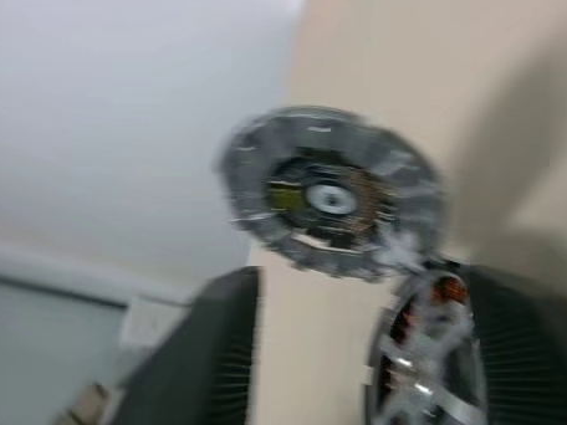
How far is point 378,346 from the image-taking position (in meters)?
0.20

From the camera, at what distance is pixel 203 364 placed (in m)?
0.07

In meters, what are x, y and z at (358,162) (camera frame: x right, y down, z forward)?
(0.027, -0.018, 0.173)

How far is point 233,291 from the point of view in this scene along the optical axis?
0.09 meters

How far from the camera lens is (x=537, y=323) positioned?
2.89 inches

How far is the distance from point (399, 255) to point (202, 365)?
0.14 m

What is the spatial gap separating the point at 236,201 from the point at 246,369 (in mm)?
126

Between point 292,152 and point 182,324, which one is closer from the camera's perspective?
point 182,324

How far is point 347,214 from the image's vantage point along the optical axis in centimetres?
19.6

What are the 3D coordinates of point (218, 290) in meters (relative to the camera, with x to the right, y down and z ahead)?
(-0.012, 0.014, 0.088)

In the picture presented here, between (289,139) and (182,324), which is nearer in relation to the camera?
(182,324)

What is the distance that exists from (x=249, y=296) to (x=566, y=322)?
0.05 meters

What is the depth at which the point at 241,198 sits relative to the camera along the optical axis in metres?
0.20

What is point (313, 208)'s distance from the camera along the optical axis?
198 millimetres

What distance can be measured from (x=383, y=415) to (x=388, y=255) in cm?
6.3

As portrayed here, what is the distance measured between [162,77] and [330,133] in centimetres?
82.2

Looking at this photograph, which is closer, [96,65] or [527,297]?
[527,297]

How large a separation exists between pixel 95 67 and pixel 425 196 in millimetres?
886

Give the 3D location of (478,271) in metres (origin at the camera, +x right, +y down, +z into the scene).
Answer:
(0.040, 0.012, 0.098)

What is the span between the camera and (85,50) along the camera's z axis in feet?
2.93

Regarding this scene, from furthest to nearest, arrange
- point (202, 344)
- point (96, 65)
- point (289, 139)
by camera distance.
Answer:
point (96, 65) > point (289, 139) > point (202, 344)

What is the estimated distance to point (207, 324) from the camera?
3.00 inches

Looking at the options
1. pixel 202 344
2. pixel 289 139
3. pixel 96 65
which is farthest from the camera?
pixel 96 65
